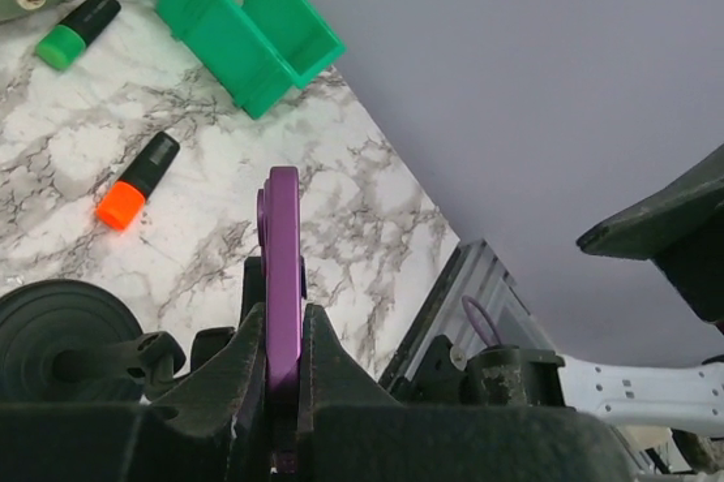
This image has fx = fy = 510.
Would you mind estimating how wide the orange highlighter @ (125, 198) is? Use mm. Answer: 25 millimeters
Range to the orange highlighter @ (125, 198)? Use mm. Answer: 393 millimeters
